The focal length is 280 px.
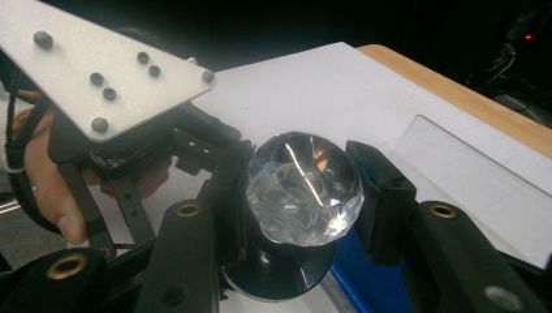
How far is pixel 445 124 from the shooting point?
14.76 inches

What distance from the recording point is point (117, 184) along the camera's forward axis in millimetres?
158

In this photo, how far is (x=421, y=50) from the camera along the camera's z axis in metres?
1.356

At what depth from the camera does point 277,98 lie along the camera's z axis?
42.2 cm

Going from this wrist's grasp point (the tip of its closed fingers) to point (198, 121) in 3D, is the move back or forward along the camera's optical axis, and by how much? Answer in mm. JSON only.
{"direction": "forward", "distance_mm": 74}

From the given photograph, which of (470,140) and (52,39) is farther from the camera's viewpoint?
(470,140)

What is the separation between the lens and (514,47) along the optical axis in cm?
150.9

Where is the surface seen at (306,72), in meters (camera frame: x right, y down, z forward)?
(0.053, -0.142, 0.480)

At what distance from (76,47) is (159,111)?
0.123 feet

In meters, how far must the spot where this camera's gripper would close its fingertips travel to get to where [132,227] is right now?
0.100

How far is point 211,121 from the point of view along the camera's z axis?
190mm

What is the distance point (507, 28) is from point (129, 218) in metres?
1.952

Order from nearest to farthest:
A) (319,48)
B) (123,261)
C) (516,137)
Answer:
(123,261)
(516,137)
(319,48)

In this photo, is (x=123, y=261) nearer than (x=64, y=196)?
Yes

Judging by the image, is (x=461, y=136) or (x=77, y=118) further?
(x=461, y=136)

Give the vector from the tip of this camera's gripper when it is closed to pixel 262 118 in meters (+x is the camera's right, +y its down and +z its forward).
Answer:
(-0.027, -0.058, 0.274)

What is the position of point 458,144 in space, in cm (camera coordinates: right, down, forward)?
(13.9, -0.9, 21.3)

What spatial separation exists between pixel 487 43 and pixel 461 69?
0.721 ft

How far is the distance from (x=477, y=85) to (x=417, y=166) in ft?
5.685

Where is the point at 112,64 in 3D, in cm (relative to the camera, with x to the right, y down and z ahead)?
(-6.6, -3.7, 11.4)

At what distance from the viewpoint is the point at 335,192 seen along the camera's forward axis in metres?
0.081

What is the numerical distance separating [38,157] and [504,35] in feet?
6.519

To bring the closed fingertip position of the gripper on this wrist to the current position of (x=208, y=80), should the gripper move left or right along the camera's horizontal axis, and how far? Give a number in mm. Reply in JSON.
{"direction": "left", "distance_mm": 40}

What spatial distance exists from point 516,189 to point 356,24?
1.107 m

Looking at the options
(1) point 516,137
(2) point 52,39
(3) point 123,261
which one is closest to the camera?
(3) point 123,261

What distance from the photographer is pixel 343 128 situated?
1.207 feet

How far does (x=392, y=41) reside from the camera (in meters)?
1.363
